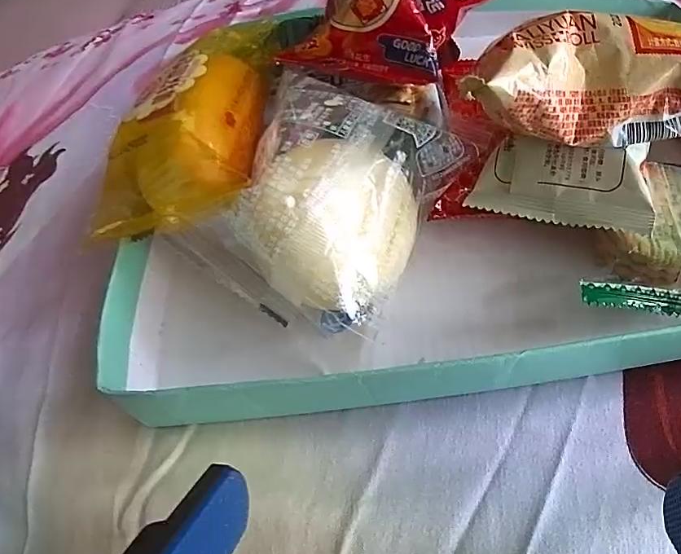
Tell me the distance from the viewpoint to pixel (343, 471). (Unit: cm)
about 14.3 centimetres
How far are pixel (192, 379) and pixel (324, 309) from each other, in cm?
about 5.7 centimetres
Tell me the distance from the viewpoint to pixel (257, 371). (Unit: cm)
about 17.0 centimetres
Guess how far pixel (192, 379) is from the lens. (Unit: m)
about 0.173 metres
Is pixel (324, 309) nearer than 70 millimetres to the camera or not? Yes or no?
no
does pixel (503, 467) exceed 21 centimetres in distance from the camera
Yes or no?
no
